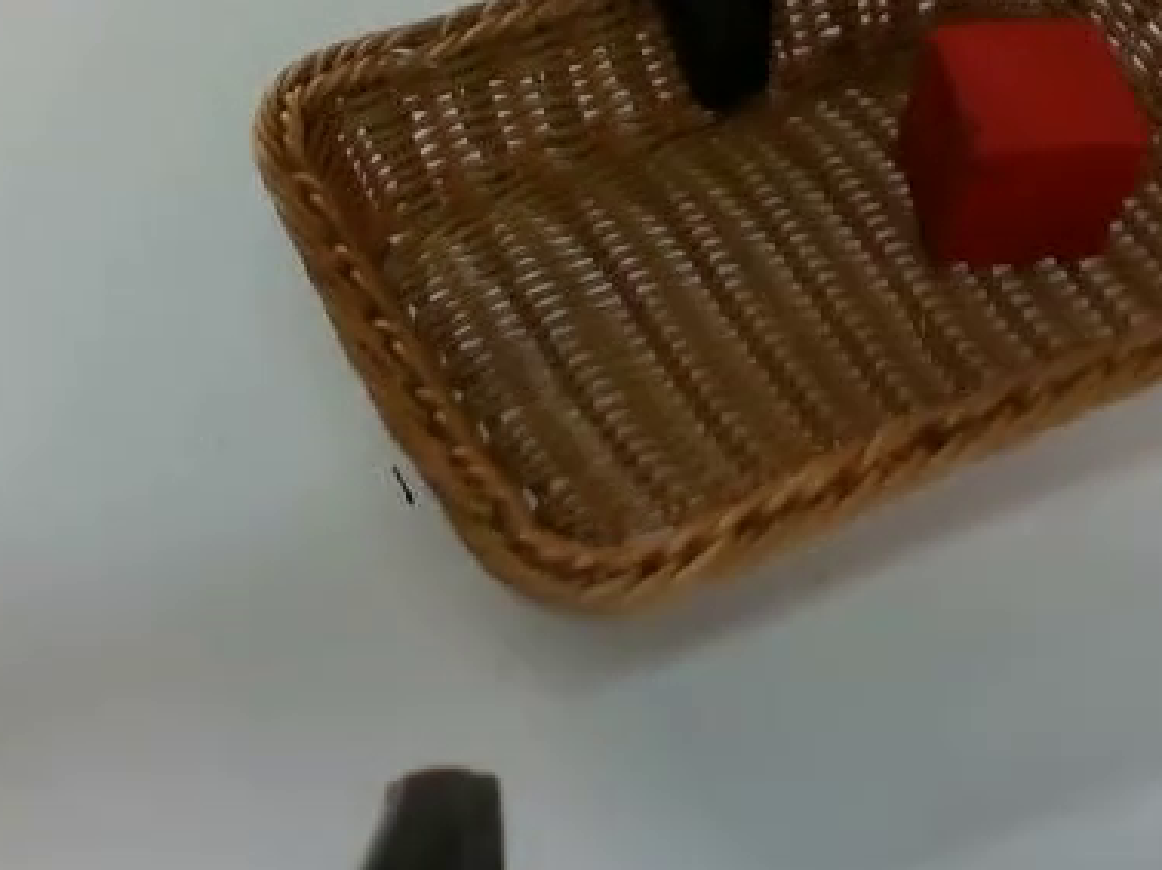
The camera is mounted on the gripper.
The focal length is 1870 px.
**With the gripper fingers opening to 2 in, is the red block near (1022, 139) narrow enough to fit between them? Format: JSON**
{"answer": false}

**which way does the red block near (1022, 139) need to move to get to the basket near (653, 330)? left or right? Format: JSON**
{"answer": "left"}

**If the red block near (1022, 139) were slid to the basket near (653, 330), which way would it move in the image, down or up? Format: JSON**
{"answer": "down"}

